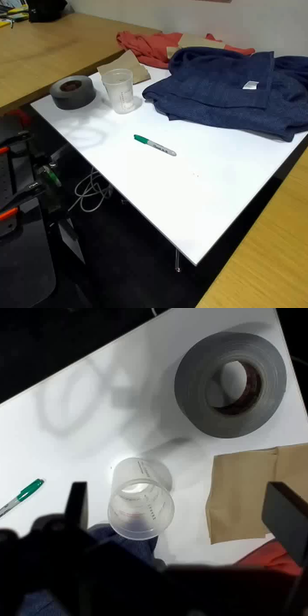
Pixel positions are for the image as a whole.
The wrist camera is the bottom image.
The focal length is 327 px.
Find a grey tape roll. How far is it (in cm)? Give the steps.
Pixel: (194, 391)
Opposite edges: (194, 345), (268, 420)
Span in the image = sqrt((268 - 194)^2 + (420 - 345)^2) = 105 px
Actual span: about 16.7 cm
Depth = focal length * actual span / span in the image = 327 * 16.7 / 105 = 52.0 cm
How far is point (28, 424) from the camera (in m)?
0.51
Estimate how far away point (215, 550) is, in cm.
64.3
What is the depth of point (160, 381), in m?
0.50
